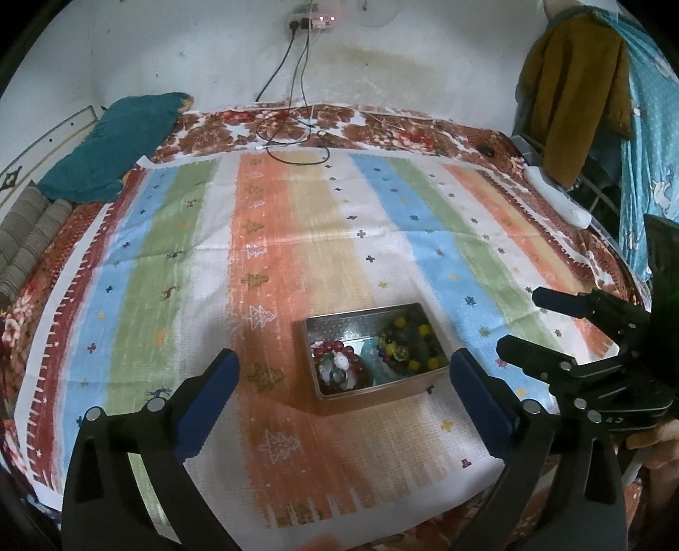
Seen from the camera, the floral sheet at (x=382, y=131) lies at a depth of 869 mm.
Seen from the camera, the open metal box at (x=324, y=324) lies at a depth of 281 mm.
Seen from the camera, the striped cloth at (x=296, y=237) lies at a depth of 441 mm.
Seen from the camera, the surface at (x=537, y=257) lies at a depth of 539 mm.
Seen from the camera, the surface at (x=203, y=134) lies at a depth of 693 mm.
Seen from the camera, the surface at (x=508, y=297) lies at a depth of 421 mm.
